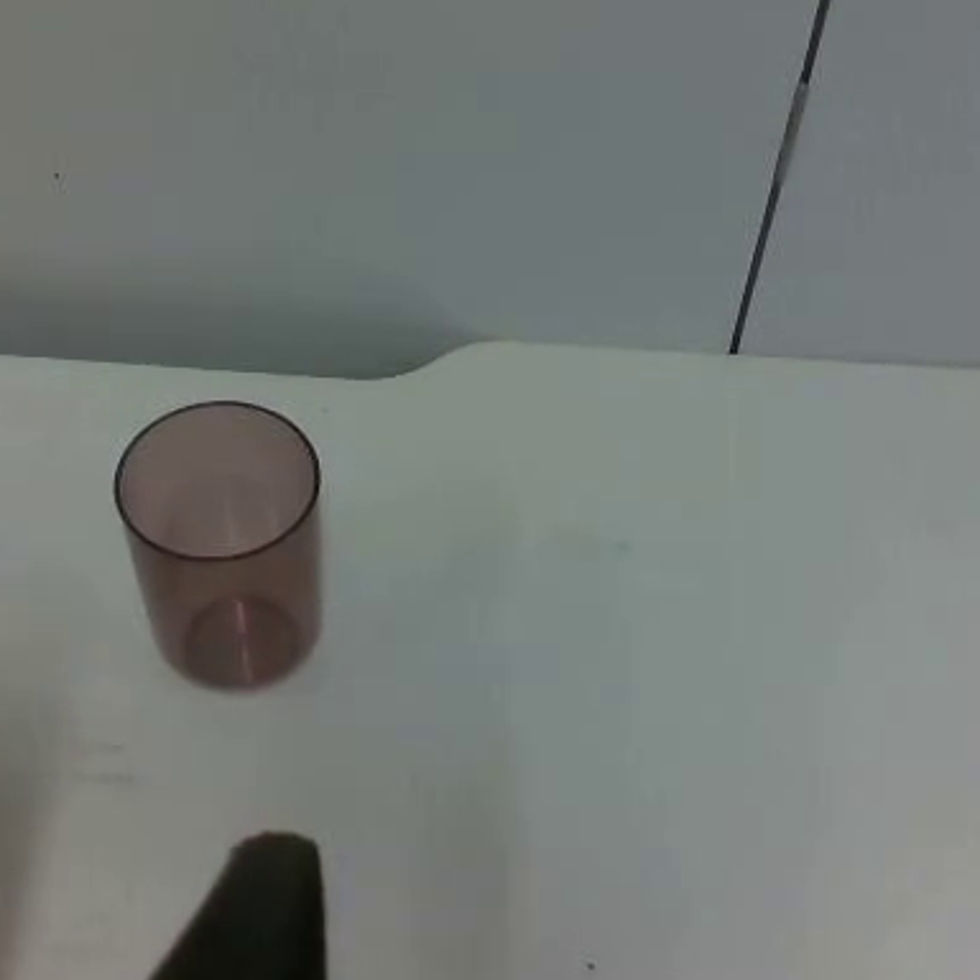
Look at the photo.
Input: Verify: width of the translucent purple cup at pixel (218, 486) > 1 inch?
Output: Yes.
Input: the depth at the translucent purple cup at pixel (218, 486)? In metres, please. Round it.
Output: Estimated at 0.56 metres.
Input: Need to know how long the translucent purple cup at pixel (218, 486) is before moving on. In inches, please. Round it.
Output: Somewhere around 4 inches.
